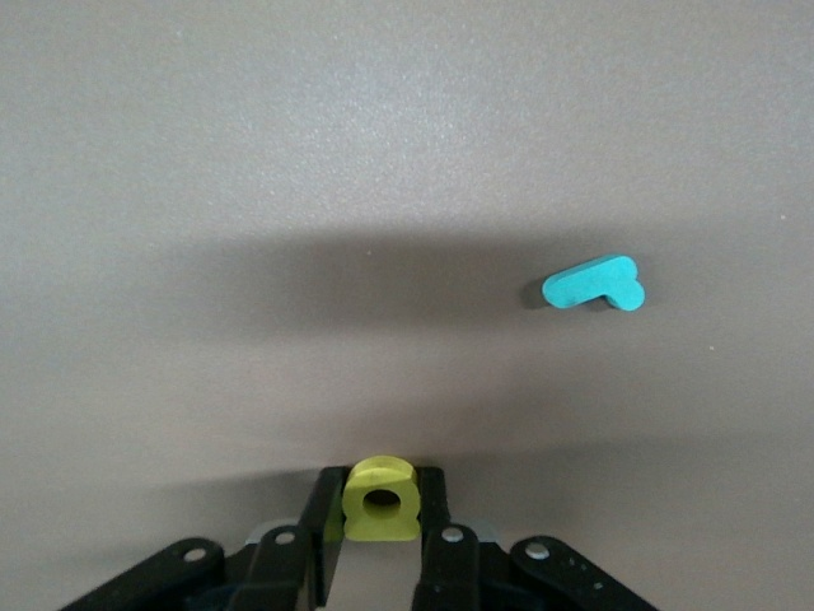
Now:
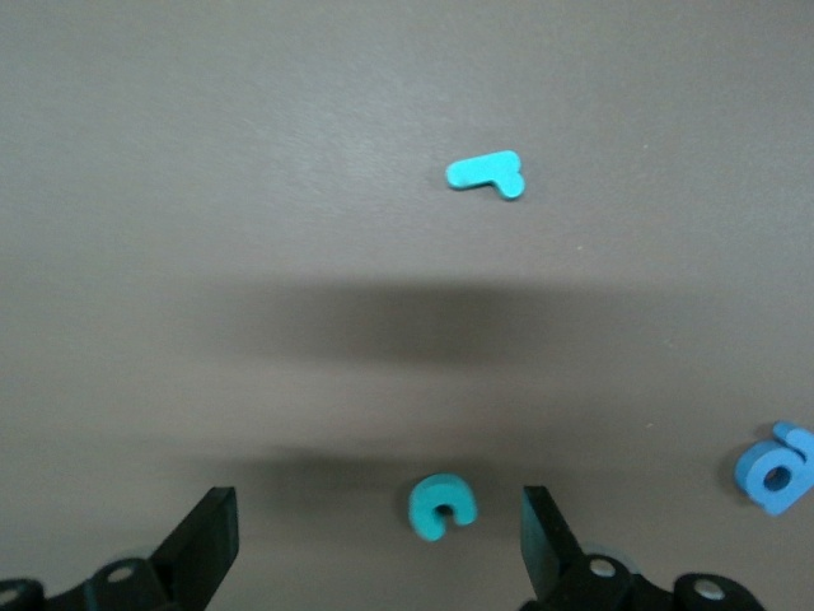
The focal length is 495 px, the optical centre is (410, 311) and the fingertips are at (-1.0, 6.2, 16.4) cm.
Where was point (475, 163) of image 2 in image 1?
[581, 277]
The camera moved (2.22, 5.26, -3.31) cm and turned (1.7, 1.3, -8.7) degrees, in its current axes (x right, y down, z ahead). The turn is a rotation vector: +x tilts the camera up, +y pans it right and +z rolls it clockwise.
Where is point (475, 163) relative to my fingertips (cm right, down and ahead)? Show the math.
Match in image 1: (581, 277)
Lens distortion: small
With the camera's turn undone = (581, 277) rotated by (-1.7, -1.3, 8.7) degrees = (570, 317)
Shift in y = 317 - 163 = 154 px
Pixels from centre = 317 - 311 = 6 px
Depth = (focal length * move down - pixels from centre * move ahead) / shift = (495 * 5.26 - 6 * (-3.31)) / 154 = (2603.7 - (-19.86)) / 154 = 2623.56 / 154 = 17.0 cm
Right of the camera = (x - centre x) * depth / focal length = (475 - 410) * 17.0 / 495 = 2.2 cm
Down from the camera = (y - centre y) * depth / focal length = (163 - 311) * 17.0 / 495 = -5.1 cm
From the fingertips = (right, down, depth) - fingertips = (2.2, -5.1, 17.0) - (-1.0, 6.2, 16.4) = (3.2, -11.3, 0.6) cm
Would the fingertips close on that exact spot? no
